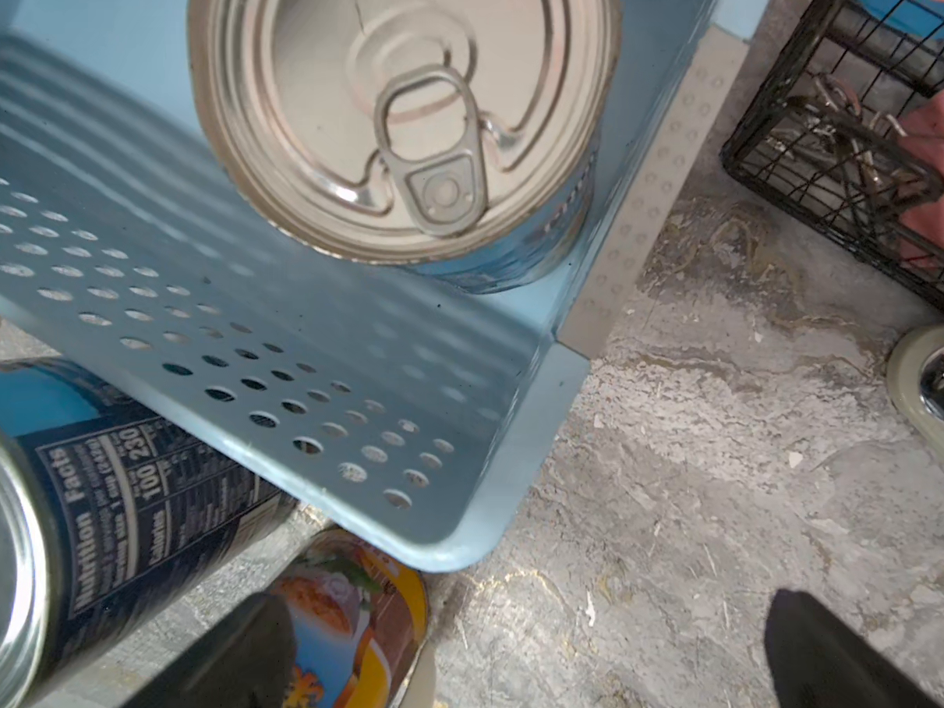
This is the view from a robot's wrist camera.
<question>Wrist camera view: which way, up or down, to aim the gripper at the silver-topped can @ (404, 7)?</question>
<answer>up</answer>
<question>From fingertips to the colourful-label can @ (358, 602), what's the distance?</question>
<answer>11.5 cm</answer>
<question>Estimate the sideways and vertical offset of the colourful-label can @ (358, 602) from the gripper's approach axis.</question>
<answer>left 6.3 cm, down 7.5 cm</answer>
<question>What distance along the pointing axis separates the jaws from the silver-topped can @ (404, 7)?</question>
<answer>5.9 cm</answer>
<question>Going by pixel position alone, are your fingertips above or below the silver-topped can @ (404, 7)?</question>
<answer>below</answer>
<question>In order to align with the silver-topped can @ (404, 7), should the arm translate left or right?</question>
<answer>left</answer>
